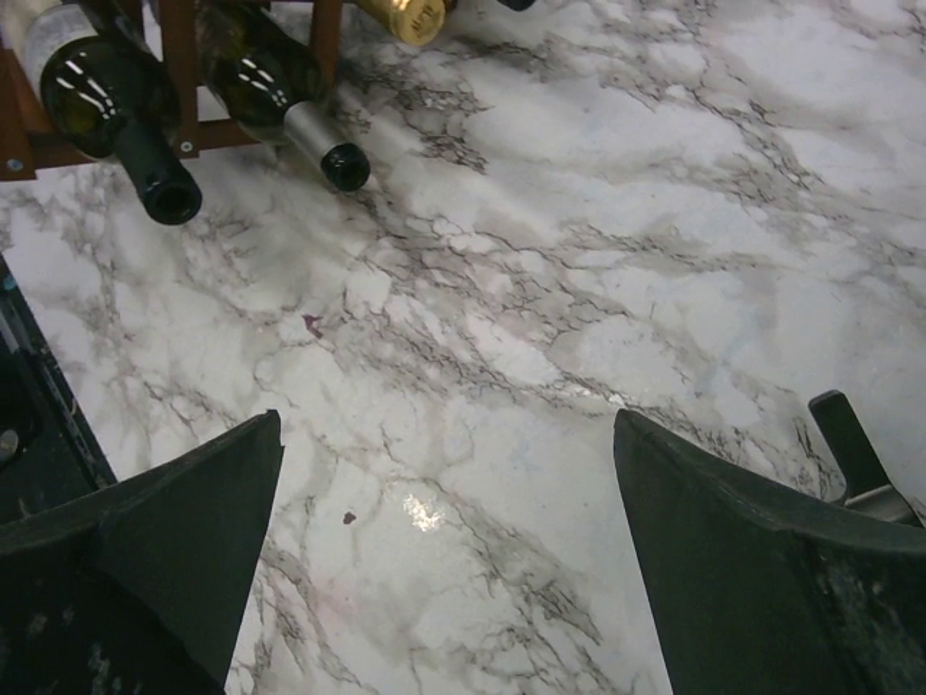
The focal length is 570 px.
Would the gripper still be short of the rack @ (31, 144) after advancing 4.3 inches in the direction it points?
yep
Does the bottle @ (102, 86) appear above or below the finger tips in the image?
above
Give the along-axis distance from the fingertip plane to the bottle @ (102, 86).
238 millimetres
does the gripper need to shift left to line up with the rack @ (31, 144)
yep
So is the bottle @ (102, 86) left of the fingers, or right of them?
left
